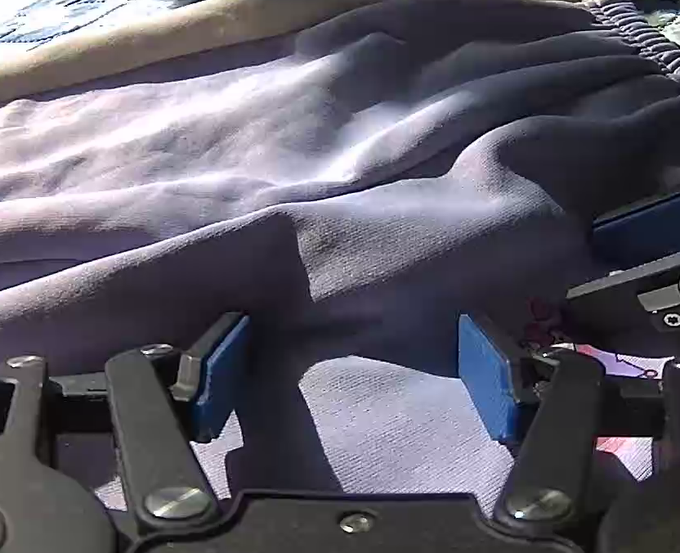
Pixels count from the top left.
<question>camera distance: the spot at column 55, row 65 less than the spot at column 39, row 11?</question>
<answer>Yes</answer>
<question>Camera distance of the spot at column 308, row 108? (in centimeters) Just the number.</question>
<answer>21.5</answer>
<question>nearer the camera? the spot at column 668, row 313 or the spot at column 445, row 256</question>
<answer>spot at column 668, row 313</answer>
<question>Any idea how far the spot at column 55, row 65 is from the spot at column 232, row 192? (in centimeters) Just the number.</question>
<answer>14.8</answer>
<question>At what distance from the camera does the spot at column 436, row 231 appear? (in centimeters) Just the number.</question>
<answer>15.7</answer>
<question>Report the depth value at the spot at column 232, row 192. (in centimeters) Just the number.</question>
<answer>17.9</answer>
